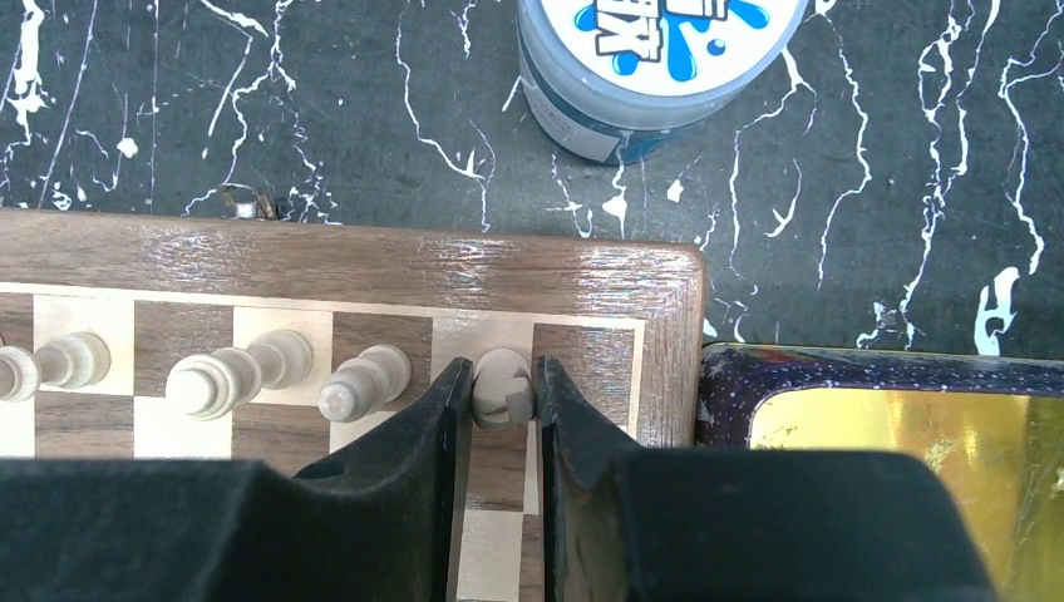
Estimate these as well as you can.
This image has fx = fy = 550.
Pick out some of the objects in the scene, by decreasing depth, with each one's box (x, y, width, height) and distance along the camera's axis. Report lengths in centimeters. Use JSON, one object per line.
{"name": "wooden chess board", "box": [0, 209, 705, 392], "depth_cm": 16.5}
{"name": "blue plastic jar", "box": [517, 0, 290, 164], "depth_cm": 11.6}

